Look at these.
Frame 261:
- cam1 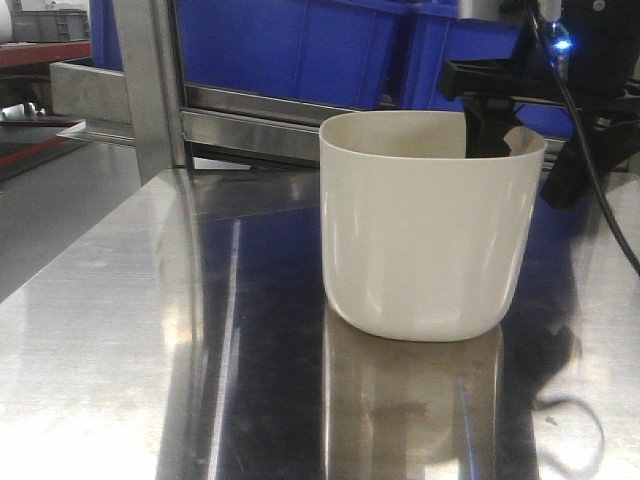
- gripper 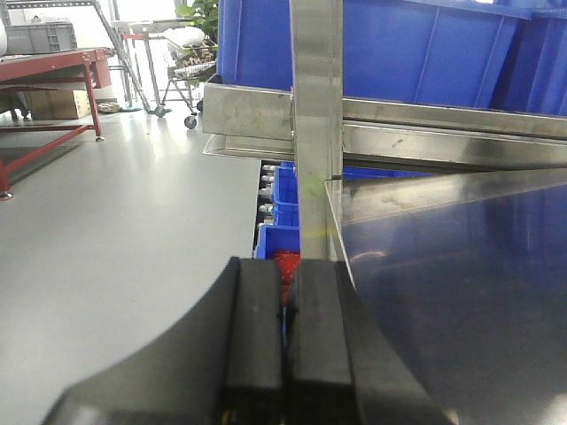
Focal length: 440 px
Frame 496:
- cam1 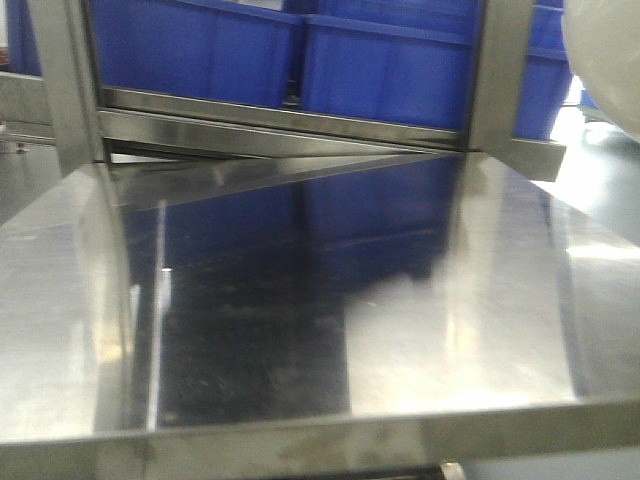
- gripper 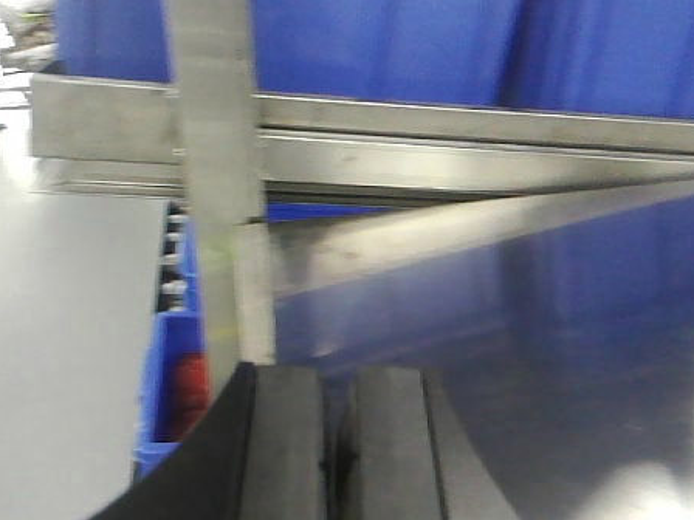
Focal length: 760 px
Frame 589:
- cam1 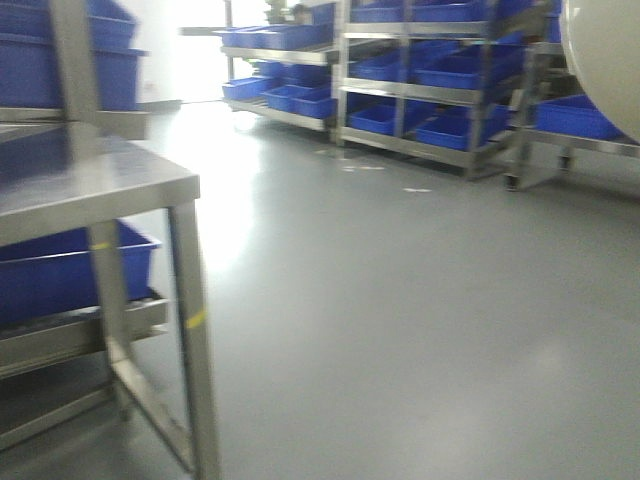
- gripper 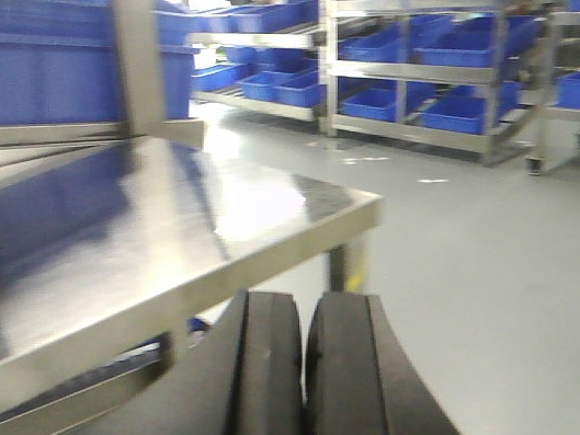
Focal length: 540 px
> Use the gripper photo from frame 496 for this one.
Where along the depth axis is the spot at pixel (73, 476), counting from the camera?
About 1.470 m.
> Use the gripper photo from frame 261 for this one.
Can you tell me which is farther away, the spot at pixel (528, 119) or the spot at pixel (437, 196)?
The spot at pixel (528, 119).
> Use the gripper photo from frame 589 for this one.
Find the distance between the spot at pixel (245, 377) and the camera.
About 0.091 m.
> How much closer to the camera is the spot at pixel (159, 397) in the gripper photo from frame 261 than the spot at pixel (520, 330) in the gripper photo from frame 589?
1.687 m.
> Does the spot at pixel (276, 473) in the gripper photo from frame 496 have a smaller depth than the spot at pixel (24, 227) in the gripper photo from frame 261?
Yes.
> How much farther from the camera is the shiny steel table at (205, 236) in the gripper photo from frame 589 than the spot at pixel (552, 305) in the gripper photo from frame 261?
0.202 m.
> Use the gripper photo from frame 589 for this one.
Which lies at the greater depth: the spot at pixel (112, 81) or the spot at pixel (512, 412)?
The spot at pixel (512, 412).
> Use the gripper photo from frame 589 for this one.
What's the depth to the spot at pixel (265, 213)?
About 0.586 m.
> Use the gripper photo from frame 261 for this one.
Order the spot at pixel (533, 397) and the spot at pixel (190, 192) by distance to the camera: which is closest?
The spot at pixel (533, 397).
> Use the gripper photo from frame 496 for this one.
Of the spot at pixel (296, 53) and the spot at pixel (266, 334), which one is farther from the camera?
The spot at pixel (296, 53).
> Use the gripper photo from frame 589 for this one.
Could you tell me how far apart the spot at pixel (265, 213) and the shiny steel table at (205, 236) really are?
About 0.082 m.
